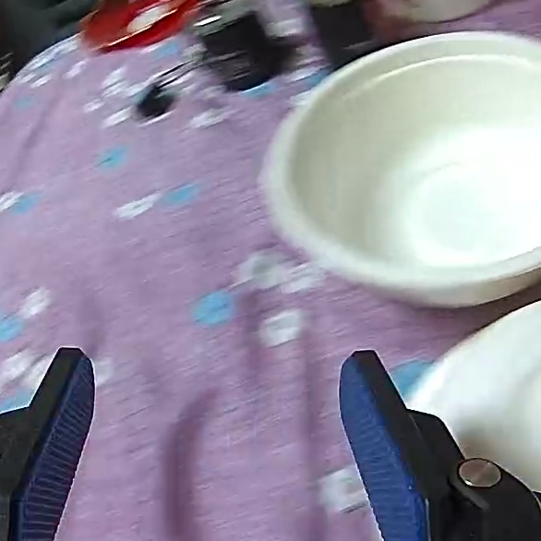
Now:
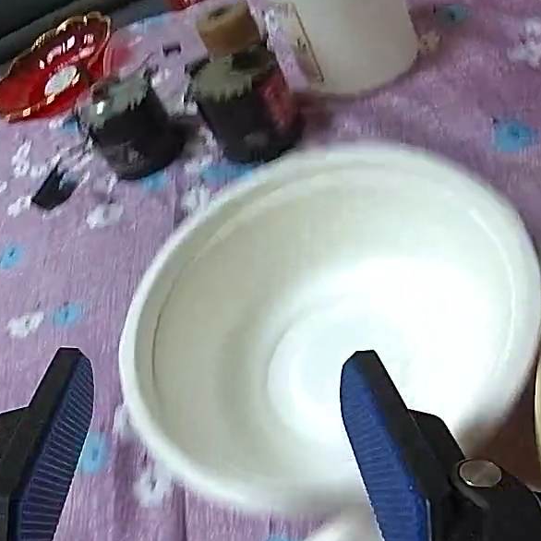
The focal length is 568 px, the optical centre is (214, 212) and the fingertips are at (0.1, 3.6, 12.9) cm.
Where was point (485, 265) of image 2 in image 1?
out of view
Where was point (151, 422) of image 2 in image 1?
[308, 228]
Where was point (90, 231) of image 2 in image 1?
[198, 131]
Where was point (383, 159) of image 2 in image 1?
[491, 40]
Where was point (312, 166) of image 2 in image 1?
[429, 44]
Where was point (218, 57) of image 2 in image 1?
out of view
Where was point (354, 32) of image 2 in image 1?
out of view
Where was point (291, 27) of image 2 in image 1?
out of view
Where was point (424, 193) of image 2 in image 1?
[527, 66]
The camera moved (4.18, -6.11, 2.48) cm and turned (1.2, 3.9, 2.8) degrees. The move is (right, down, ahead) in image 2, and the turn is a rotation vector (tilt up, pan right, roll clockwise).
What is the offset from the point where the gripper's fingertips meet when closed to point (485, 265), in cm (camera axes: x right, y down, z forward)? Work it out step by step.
Match in image 1: out of view, so can't triangulate
Depth by eye: about 18.2 cm
Right of the camera: about 9.5 cm
Down from the camera: about 1.9 cm
From the fingertips = (right, down, depth) - fingertips = (9.5, 1.9, 18.2) - (0.1, 3.6, 12.9) = (9.4, -1.7, 5.3) cm
Is that point where the fingertips would close? no
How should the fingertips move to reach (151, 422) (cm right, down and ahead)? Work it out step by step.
Match in image 1: (308, 228)
Lens distortion: significant, but it mostly cancels in the depth
Without the rotation = (308, 228) rotated by (-1.2, -3.9, -2.8) degrees = (270, 236)
Parallax in y = 236 - 422 = -186 px
Pixels from centre = 236 - 212 = 24 px
Depth = (focal length * move down - pixels from centre * move ahead) / parallax = (568 * (-6.11) - 24 * 2.48) / (-186) = (-3470.48 - 59.52) / (-186) = -3530 / (-186) = 19.0 cm
Right of the camera: about -2.2 cm
Down from the camera: about 7.4 cm
From the fingertips = (right, down, depth) - fingertips = (-2.2, 7.4, 19.0) - (0.1, 3.6, 12.9) = (-2.3, 3.8, 6.1) cm
Is that point where the fingertips would close? no
